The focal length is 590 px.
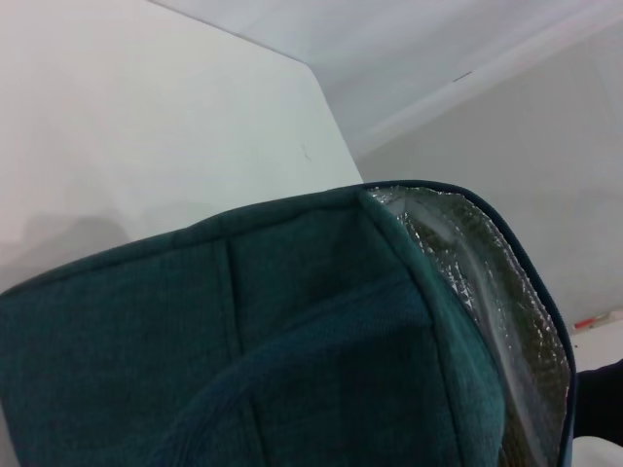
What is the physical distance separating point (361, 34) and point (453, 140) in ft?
2.372

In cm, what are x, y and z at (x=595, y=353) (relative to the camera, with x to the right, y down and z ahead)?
(70.4, 28.5, 145.5)

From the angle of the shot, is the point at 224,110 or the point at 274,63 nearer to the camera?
the point at 224,110

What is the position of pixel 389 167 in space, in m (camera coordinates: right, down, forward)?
(0.211, -0.172, 1.483)

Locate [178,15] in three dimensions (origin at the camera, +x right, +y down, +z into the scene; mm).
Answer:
(-116, -202, 545)

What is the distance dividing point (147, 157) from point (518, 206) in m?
1.169

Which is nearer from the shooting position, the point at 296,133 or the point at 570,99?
the point at 296,133

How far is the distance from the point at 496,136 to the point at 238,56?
0.917m

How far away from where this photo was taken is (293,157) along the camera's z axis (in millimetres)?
650

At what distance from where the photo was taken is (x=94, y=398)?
0.215 meters

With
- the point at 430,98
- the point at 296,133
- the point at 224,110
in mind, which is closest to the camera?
the point at 224,110

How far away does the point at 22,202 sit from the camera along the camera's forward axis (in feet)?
1.028

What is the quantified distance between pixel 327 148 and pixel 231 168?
25.3 cm

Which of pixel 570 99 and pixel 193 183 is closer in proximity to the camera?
pixel 193 183

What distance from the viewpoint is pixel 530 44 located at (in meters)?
1.114

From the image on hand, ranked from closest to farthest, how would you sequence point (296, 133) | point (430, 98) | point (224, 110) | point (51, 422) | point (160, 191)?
point (51, 422) < point (160, 191) < point (224, 110) < point (296, 133) < point (430, 98)

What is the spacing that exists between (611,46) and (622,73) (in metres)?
0.063

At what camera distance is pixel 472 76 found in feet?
3.828

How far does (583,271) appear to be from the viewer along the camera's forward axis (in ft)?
4.679

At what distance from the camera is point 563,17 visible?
1026mm

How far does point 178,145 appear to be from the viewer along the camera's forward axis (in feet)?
1.524

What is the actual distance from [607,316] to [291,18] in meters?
1.181

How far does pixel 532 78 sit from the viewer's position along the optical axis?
132.9cm
